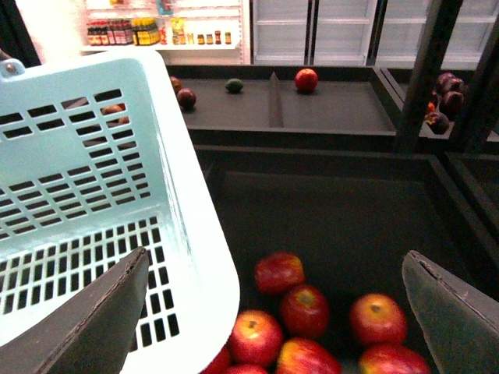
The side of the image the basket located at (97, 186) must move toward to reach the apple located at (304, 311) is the right.
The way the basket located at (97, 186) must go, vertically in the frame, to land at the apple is down.
